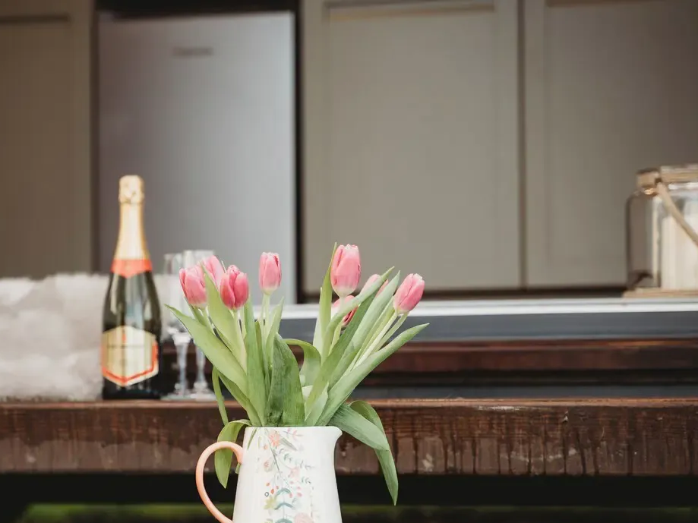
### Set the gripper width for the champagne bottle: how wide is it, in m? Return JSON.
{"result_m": 0.08}

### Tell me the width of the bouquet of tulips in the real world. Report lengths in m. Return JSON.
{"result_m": 0.29}

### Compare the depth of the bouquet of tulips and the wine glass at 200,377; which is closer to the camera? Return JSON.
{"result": "bouquet of tulips"}

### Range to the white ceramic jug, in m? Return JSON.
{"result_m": 1.56}

